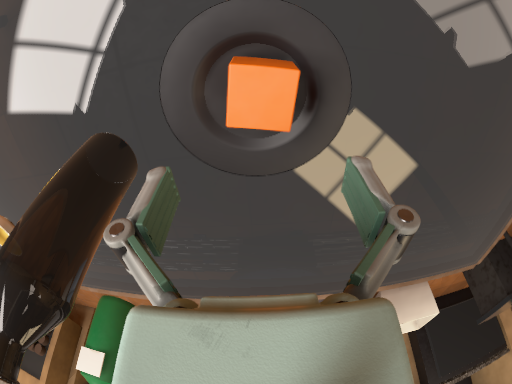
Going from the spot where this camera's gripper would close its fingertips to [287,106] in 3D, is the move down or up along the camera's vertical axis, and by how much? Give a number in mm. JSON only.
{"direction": "up", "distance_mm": 67}

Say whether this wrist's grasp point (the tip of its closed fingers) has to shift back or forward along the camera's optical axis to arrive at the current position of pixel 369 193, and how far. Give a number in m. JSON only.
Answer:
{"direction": "back", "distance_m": 0.034}

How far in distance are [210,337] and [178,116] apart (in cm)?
25.3

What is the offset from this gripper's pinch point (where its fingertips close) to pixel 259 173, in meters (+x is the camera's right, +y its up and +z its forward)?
(0.003, 0.015, 0.174)

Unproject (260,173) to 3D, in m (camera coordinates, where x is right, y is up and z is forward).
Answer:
(0.006, 0.023, 0.311)

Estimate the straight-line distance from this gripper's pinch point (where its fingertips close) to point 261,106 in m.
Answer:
0.10

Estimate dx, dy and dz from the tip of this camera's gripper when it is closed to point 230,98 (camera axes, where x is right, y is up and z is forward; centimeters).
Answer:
(-2.4, 7.3, 6.5)

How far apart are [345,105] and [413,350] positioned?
245.6 cm

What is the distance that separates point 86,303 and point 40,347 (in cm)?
71.4

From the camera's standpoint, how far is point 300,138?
11.00 inches

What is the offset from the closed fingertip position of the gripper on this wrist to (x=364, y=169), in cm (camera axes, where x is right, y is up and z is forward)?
(5.2, 0.3, -2.2)

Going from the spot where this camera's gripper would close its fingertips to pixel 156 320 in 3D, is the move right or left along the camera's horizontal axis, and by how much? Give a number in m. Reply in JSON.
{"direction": "left", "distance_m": 0.026}

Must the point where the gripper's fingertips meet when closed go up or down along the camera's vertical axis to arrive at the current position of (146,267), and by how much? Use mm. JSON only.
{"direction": "down", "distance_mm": 35}

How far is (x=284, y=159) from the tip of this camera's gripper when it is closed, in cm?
16.8

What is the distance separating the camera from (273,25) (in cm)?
19.8

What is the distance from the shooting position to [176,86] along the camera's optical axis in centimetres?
23.6

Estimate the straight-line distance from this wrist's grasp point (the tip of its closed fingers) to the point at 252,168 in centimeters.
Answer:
17.1

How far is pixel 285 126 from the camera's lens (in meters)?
0.22

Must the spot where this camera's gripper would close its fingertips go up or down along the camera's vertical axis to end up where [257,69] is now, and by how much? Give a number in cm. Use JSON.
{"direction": "up", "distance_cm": 9.2}

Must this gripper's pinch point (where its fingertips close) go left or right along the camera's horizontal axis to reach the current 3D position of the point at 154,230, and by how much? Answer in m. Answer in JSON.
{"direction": "left", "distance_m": 0.049}
